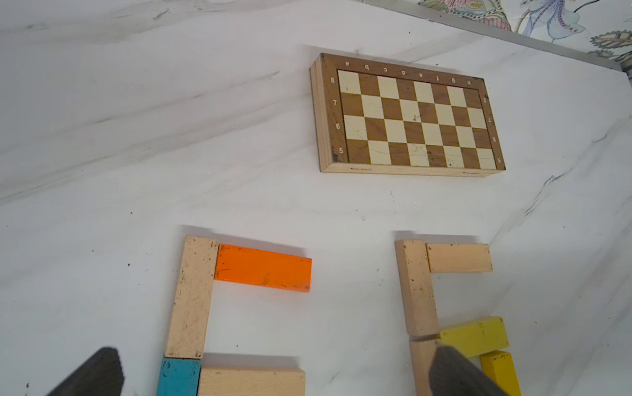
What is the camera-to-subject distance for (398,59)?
0.45m

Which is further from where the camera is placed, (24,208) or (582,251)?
(582,251)

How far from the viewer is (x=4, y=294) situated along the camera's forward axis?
8.56 inches

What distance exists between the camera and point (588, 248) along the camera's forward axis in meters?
0.51

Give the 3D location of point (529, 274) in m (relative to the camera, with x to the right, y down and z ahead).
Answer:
(0.262, 0.088, 0.447)

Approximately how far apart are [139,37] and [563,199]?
0.59m

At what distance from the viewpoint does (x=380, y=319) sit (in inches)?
13.58

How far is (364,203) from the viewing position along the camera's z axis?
0.37 m

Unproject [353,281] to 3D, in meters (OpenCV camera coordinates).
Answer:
(0.035, 0.078, 0.342)

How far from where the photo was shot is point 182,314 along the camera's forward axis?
0.835 ft

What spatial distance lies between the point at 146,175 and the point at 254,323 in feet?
0.52

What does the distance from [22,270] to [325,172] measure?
10.97 inches

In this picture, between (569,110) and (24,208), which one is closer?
(24,208)

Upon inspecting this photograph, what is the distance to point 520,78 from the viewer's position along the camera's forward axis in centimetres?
54.7

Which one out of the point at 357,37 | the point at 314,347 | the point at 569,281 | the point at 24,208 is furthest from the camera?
the point at 569,281

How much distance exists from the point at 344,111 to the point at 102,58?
0.24m

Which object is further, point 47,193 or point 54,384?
point 47,193

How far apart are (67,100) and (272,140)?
19.3 cm

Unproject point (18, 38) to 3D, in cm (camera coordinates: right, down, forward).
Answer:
(-26.7, -13.4, 25.5)

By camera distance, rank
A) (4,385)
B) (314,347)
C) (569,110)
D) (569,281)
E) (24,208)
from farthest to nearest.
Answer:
(569,110)
(569,281)
(314,347)
(24,208)
(4,385)

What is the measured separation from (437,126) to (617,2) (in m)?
0.45

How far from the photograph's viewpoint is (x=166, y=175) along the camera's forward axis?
0.936 feet

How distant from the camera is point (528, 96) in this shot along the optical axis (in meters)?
0.54
